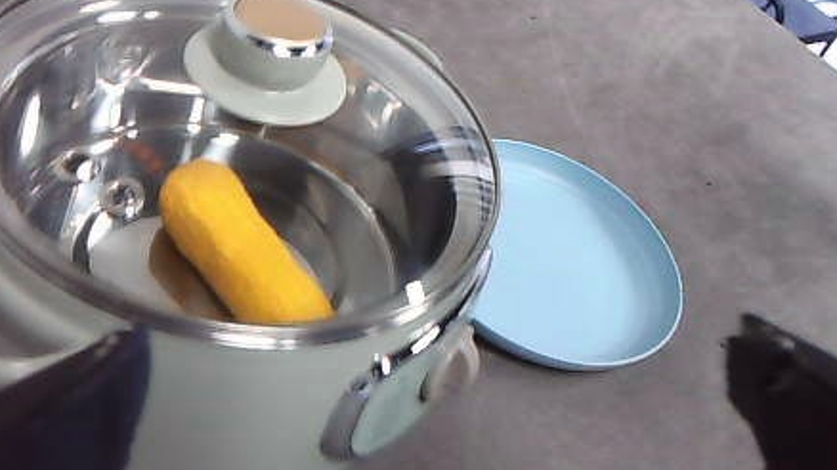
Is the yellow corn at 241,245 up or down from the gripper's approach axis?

Down.

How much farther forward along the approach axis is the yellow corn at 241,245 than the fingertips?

Around 25.8 centimetres.

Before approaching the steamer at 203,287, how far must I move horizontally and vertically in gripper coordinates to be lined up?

Left by 11.9 centimetres, down by 13.2 centimetres.

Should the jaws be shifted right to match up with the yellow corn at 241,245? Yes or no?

No.

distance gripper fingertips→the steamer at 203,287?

Around 32.0 centimetres.

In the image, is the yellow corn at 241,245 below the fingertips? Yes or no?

No.

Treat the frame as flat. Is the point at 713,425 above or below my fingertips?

Below.

